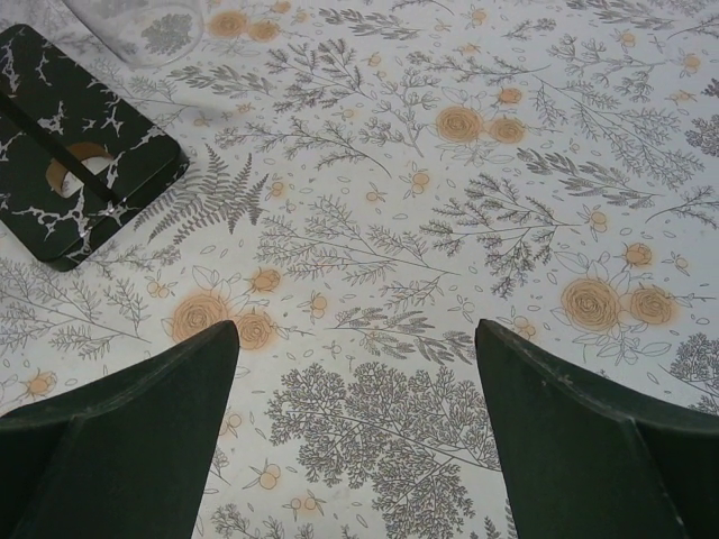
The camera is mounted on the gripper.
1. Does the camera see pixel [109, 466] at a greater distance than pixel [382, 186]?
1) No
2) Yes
1
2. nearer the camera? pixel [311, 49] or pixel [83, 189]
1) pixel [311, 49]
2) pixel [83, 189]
2
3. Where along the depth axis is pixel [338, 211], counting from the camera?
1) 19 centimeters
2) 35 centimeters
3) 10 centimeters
2
